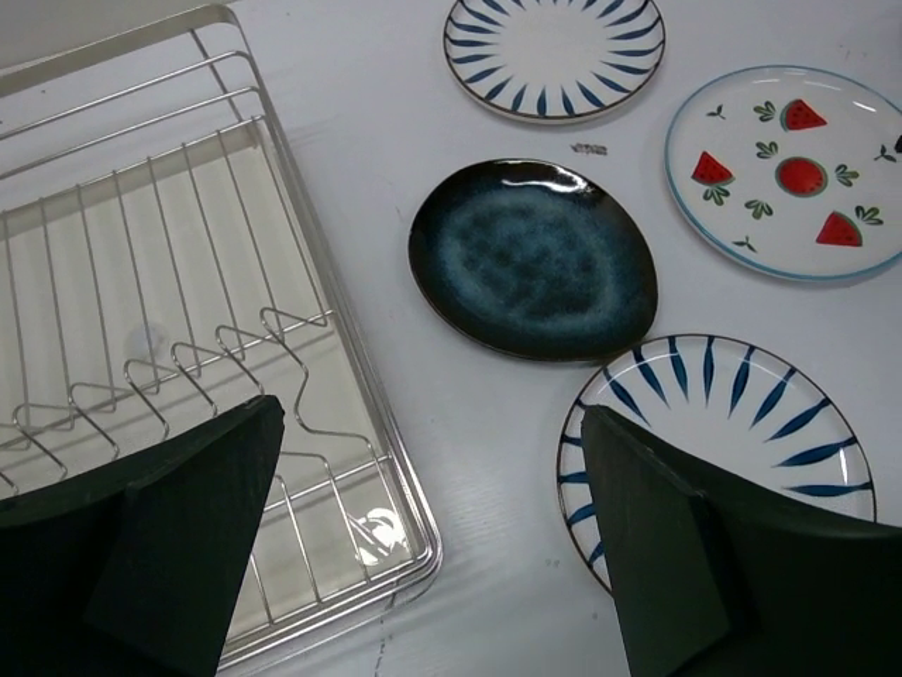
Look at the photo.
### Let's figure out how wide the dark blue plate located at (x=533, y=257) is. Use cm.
18.5 centimeters wide.

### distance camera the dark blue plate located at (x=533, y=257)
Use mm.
437 millimeters from the camera.

